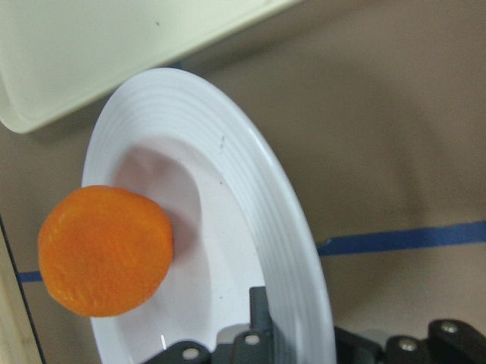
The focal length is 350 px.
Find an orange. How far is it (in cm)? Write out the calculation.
Position in the image: (107, 250)
Opposite edges: (39, 251), (172, 251)
Apparent size = 172 − 39 = 133 px
Real size ≈ 6.4 cm
Depth = focal length × real size / apparent size = 350 × 6.4 / 133 = 16.8 cm
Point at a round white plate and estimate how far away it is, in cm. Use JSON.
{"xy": [172, 142], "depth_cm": 16.1}
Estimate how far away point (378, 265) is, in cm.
18.7
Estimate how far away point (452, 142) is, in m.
0.162
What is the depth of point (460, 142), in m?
0.161
